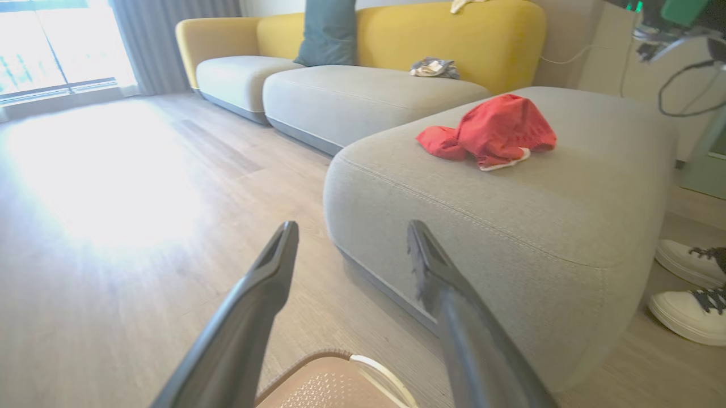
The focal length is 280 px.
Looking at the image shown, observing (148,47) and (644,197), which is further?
(148,47)

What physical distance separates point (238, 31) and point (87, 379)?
2.586 metres

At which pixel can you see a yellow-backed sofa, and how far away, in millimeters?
(453, 34), 1237 millimeters

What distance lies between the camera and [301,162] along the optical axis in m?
1.338

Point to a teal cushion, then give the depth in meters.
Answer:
(329, 30), 1.619 meters

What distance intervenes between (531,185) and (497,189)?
0.053 metres

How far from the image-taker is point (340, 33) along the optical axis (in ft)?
5.284

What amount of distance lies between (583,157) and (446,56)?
991 millimetres

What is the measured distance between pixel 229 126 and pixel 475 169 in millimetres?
1760

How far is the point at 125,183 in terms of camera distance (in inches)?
46.66

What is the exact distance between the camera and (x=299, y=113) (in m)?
1.365

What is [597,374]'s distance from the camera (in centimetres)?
53.0

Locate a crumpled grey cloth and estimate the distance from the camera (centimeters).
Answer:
(434, 67), 118.1 centimeters

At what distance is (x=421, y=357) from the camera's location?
1.850 ft

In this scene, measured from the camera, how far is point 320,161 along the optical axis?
1344 millimetres

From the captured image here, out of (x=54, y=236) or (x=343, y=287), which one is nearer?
(x=343, y=287)

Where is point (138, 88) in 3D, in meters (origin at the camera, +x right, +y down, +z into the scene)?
(-2.192, -1.075, 2.674)

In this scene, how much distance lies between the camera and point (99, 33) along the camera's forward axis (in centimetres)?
240.0

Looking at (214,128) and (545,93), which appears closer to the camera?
(545,93)

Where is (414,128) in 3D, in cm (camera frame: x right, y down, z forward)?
(12.6, -16.0, 65.1)
